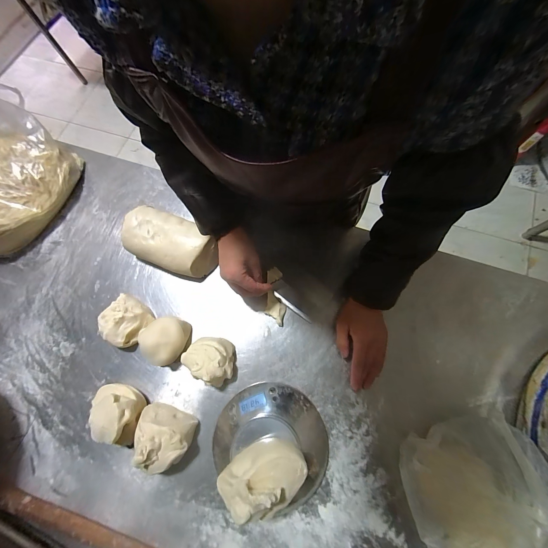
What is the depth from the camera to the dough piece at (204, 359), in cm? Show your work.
Edges: (180, 361), (235, 361)
Actual size across the line of sight ~ 10.1 cm
Size in pixels = 235 - 180 = 55 px
Focal length ~ 250 px
Distance from the camera = focal length * actual size / size in pixels = 250 * 10.1 / 55 = 45.9 cm
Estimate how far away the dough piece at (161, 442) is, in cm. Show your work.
Edges: (174, 406), (150, 474)
Actual size across the line of sight ~ 12.1 cm
Size in pixels = sqrt((174 - 150)**2 + (474 - 406)**2) = 72 px
Distance from the camera = focal length * actual size / size in pixels = 250 * 12.1 / 72 = 42.0 cm
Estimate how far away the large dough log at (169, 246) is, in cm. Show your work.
Edges: (122, 223), (217, 261)
Actual size across the line of sight ~ 22.1 cm
Size in pixels = sqrt((217 - 122)**2 + (261 - 223)**2) = 102 px
Distance from the camera = focal length * actual size / size in pixels = 250 * 22.1 / 102 = 54.2 cm
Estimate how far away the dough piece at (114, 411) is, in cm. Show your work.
Edges: (120, 383), (120, 446)
Actual size across the line of sight ~ 11.1 cm
Size in pixels = 446 - 383 = 63 px
Distance from the camera = focal length * actual size / size in pixels = 250 * 11.1 / 63 = 44.0 cm
